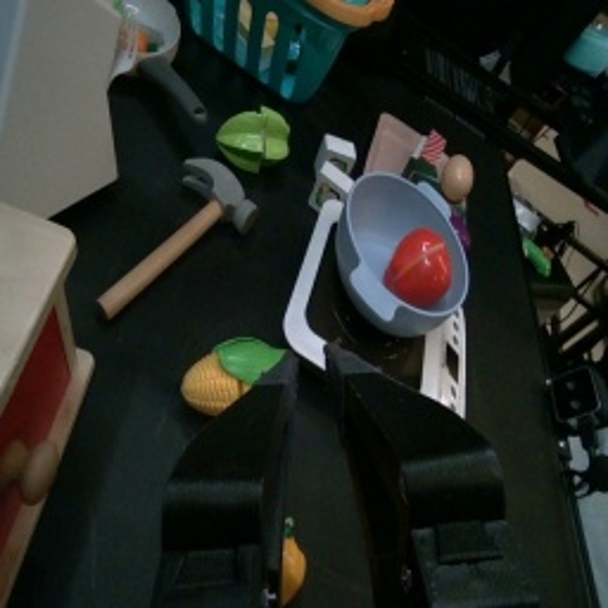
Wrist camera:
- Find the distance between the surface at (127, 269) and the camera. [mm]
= 306
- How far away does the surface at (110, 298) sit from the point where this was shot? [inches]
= 10.7
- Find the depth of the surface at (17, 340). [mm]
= 150
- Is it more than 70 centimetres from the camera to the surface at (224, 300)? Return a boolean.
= False
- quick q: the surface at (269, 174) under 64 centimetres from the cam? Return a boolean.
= True
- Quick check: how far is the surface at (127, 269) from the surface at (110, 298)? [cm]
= 3.8
